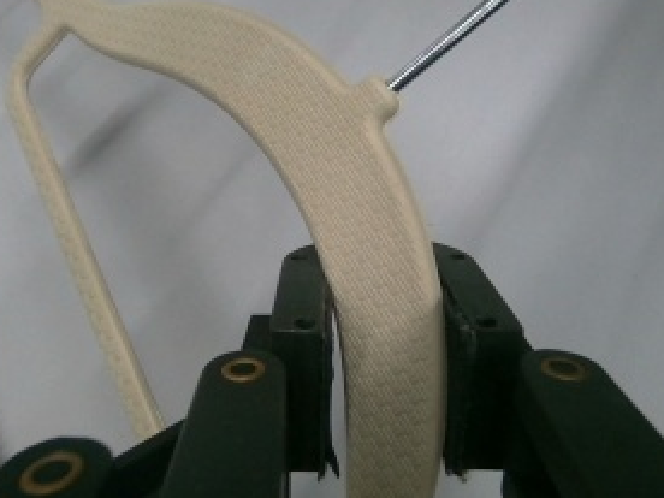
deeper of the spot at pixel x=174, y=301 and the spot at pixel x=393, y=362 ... The spot at pixel x=174, y=301
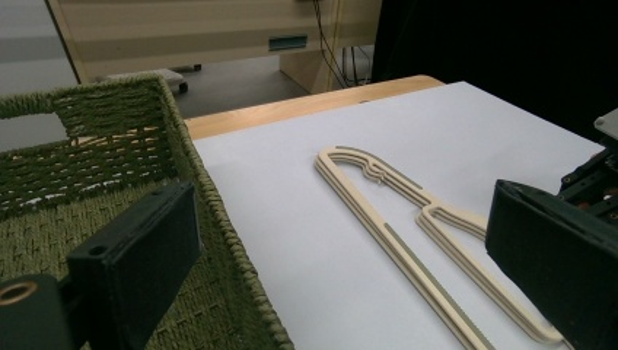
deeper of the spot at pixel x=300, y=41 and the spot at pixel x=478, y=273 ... The spot at pixel x=300, y=41
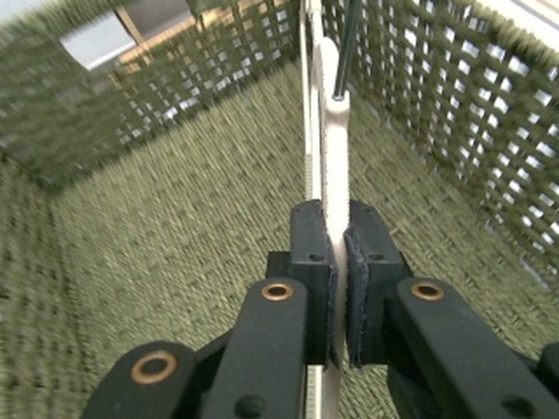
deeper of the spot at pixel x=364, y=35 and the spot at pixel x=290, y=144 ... The spot at pixel x=290, y=144
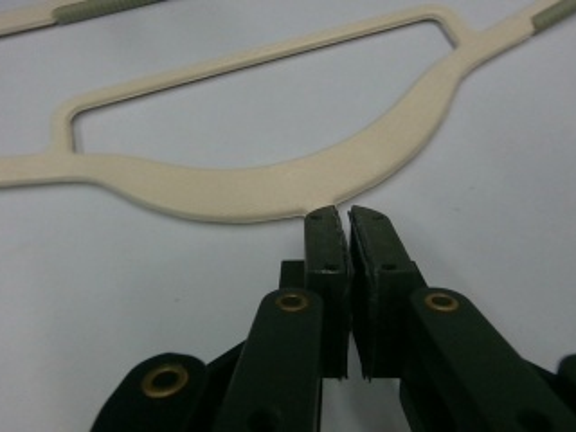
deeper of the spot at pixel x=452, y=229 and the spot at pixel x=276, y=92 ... The spot at pixel x=276, y=92
